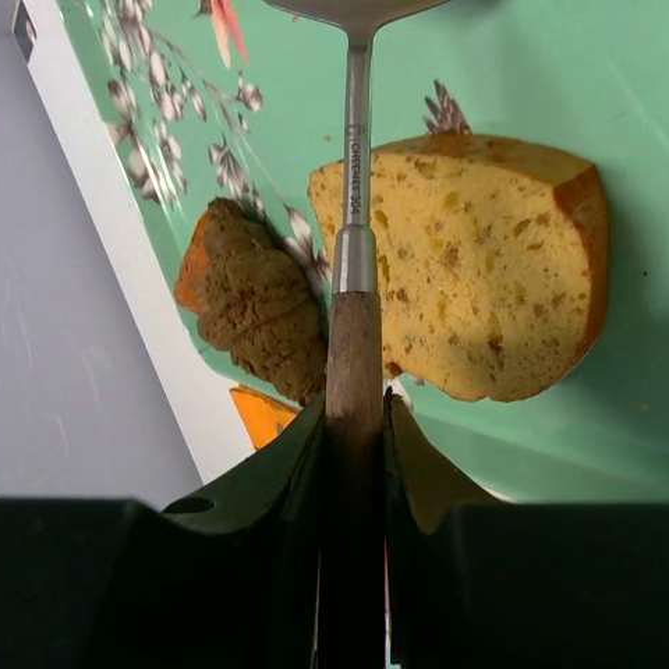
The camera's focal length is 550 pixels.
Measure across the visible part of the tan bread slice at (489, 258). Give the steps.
Physical size: about 7.5 cm
Endpoints: (489, 137), (489, 396)
Apparent size = 396 - 137 = 259 px
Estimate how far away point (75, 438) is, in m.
0.747
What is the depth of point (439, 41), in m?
0.158
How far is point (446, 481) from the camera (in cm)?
8.6
